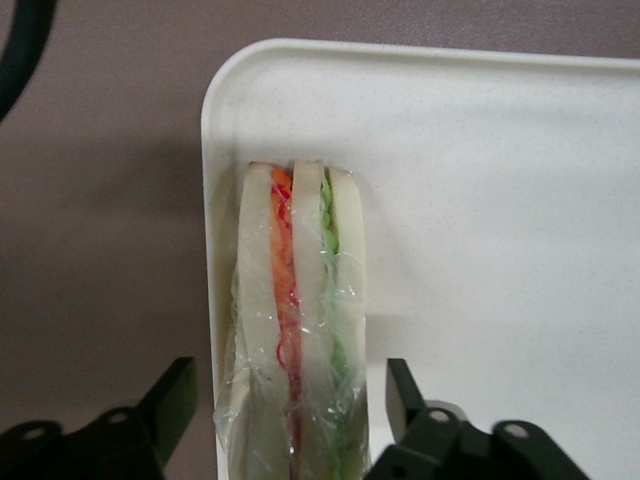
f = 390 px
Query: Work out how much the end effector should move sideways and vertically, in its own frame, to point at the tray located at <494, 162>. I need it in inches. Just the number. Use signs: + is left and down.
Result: -3.5, -3.4
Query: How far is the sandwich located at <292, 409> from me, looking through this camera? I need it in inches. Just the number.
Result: 5.2
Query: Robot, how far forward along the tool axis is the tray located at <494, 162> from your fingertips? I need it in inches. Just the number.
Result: 0.9
